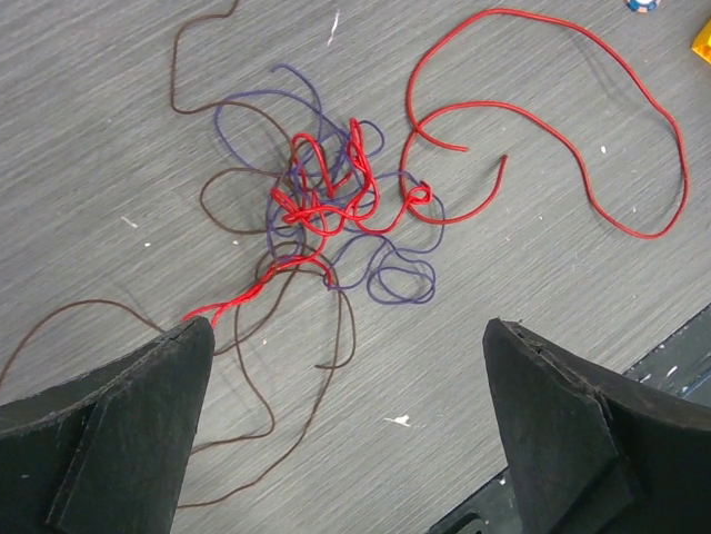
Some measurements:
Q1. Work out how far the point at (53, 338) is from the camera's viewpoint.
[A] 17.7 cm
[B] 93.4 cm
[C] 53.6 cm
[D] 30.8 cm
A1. [D] 30.8 cm

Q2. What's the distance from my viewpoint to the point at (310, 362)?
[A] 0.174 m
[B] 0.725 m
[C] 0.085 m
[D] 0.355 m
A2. [D] 0.355 m

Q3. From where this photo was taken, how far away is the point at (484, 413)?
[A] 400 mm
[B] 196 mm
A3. [A] 400 mm

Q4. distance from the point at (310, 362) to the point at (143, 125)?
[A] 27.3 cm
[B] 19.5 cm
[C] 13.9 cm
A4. [B] 19.5 cm

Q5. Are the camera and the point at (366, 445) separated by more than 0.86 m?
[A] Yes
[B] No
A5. [B] No

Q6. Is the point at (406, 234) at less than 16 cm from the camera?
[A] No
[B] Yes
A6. [A] No

